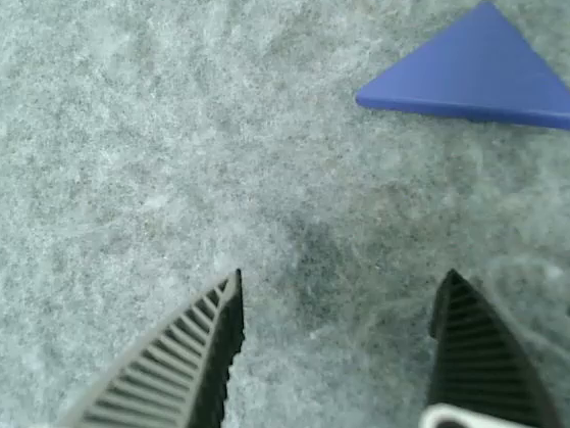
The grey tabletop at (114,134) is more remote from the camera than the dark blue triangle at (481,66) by 4.4 cm.
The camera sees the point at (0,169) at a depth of 18.6 cm.
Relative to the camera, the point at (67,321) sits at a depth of 16.6 cm.
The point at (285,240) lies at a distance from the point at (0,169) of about 12.3 cm.
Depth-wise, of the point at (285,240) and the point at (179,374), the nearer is the point at (179,374).
